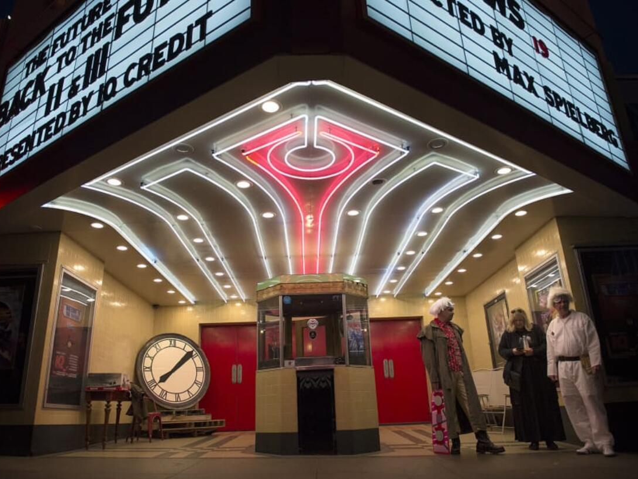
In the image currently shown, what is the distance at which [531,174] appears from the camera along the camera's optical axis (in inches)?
204

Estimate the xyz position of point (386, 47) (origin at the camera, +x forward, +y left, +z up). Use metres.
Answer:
(3.49, -0.51, 1.44)

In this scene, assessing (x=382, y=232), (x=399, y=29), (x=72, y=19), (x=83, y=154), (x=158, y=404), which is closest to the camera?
(x=399, y=29)

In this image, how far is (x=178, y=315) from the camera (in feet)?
36.4

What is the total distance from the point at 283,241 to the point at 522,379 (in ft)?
12.7

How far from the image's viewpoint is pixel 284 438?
17.5 ft

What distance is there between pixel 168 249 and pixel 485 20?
543 cm

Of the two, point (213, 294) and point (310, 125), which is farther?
point (213, 294)

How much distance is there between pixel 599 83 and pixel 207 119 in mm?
5335

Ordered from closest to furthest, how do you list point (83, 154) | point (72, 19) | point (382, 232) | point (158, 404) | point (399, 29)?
point (399, 29) < point (83, 154) < point (72, 19) < point (382, 232) < point (158, 404)

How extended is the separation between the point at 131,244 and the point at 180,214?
4.41 feet

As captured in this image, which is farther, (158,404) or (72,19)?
(158,404)

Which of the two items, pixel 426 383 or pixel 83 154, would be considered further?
pixel 426 383

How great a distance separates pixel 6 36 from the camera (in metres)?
6.92

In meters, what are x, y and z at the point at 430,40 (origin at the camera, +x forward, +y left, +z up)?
(3.85, -0.92, 1.65)

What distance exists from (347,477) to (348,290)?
109 inches

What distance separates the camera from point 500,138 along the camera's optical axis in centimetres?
424

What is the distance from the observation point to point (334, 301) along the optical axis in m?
6.03

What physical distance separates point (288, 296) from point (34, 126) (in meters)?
3.62

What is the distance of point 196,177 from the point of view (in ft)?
16.7

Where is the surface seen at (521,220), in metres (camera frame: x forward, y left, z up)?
(6.48, -2.83, 0.26)

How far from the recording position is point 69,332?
661 centimetres

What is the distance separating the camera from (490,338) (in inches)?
383
